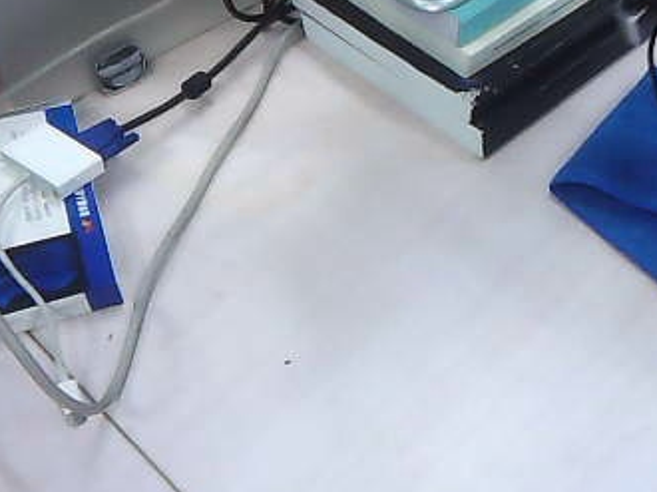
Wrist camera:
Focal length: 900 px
Of pixel (498, 267) and pixel (642, 487), the one nearer the lens is pixel (642, 487).
Between pixel (417, 471) and pixel (486, 180), the greater distance from the camera belongs to pixel (486, 180).
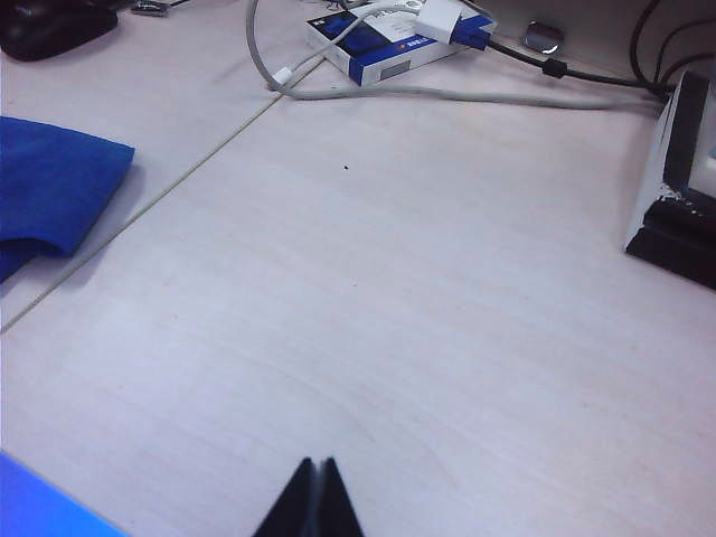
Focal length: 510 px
Of pixel (380, 267) and pixel (583, 478), the one nearer the lens is pixel (583, 478).
Between pixel (73, 149) and pixel (109, 118), the greater distance from the camera belongs to pixel (109, 118).
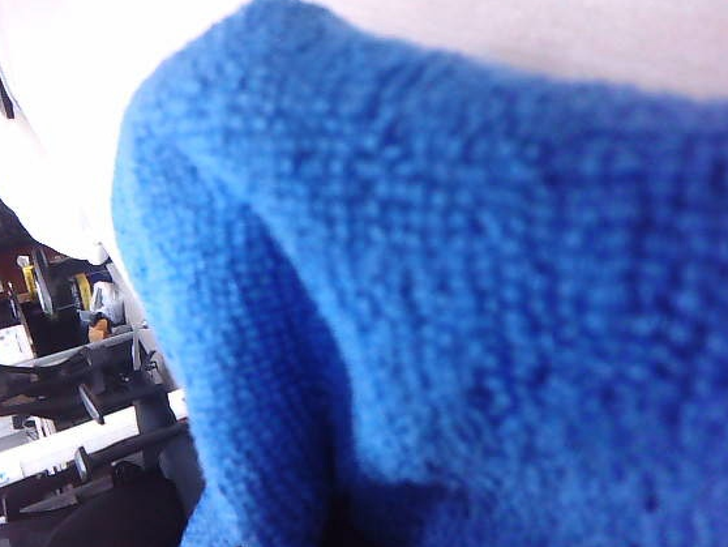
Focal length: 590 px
Of pixel (204, 125) and pixel (159, 12), the one nearer the lens is pixel (204, 125).
